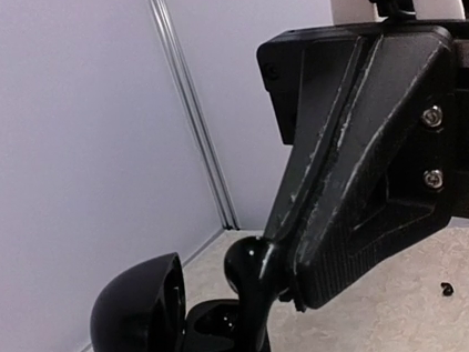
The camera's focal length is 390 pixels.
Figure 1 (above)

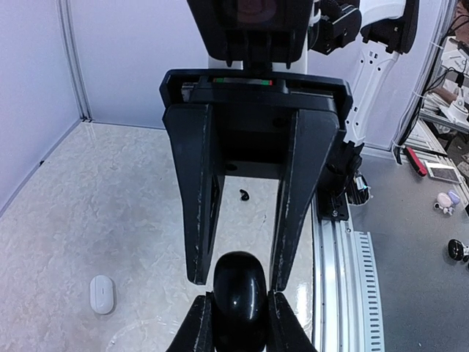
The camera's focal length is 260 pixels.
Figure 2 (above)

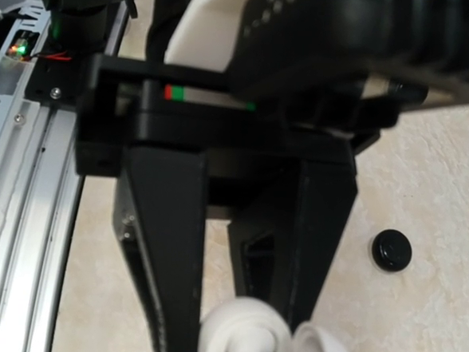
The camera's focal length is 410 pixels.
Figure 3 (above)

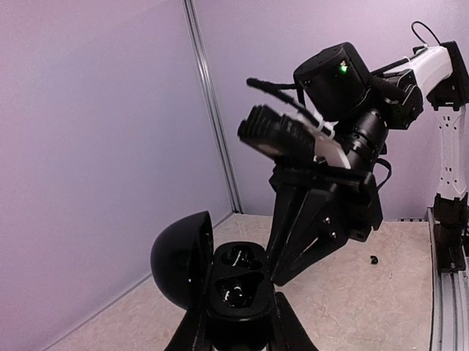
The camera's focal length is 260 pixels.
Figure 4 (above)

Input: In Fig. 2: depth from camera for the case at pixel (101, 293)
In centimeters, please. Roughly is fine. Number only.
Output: 35
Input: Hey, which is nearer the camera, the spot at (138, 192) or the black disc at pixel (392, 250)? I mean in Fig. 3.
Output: spot at (138, 192)
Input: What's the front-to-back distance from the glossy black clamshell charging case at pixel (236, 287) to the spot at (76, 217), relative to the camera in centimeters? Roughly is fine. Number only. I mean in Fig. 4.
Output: 49
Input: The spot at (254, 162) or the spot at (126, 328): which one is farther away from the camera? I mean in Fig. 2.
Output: spot at (126, 328)
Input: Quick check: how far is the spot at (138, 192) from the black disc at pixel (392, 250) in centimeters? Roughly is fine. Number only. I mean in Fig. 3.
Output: 40
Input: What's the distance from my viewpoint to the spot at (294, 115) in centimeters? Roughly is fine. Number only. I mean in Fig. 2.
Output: 11
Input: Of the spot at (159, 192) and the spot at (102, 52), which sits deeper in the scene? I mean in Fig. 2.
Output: spot at (102, 52)
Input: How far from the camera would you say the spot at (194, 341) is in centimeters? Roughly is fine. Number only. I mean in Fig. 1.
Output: 8
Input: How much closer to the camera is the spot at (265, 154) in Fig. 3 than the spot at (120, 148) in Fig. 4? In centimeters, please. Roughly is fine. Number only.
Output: 57
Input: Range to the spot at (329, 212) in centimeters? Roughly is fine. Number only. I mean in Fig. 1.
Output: 8
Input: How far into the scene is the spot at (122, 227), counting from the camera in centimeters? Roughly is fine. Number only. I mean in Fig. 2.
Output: 47
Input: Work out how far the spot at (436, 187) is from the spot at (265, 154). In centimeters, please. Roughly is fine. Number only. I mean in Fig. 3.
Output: 50
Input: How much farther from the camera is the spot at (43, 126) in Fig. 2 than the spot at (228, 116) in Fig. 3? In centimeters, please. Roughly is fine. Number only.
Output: 50
